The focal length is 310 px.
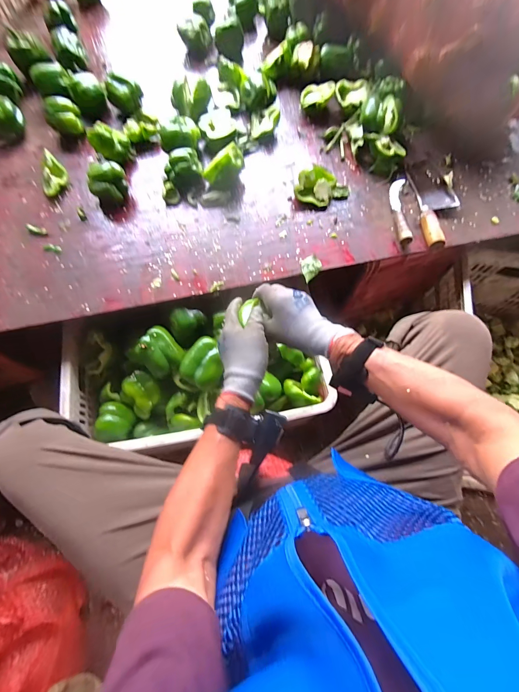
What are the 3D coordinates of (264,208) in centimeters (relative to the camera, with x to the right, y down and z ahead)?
(1.1, -29.6, 66.4)

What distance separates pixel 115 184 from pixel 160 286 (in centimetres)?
24.1

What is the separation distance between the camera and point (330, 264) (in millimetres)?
618

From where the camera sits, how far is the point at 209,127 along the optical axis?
2.264 feet

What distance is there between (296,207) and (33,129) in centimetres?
64.5

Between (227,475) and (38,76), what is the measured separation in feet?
3.150

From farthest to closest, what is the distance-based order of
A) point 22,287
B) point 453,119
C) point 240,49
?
point 240,49
point 453,119
point 22,287

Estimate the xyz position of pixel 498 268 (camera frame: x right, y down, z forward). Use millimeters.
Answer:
(587, -191, 761)

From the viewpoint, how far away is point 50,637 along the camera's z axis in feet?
2.072

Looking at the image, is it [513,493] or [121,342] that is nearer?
[513,493]

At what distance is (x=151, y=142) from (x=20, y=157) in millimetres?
293

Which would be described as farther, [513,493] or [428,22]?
[428,22]

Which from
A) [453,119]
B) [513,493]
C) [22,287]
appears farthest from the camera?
[453,119]

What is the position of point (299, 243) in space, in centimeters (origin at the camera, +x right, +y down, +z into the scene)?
(8.2, -20.8, 63.1)

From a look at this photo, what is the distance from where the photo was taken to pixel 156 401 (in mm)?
623

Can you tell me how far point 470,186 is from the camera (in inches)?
27.25

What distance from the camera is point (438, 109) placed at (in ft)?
2.241

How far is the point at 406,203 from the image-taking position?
26.75 inches

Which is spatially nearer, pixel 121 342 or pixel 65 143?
pixel 121 342

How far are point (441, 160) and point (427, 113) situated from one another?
0.108 meters

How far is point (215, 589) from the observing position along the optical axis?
1.006ft

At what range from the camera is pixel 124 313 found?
60.8 cm

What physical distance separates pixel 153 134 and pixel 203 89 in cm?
16.7
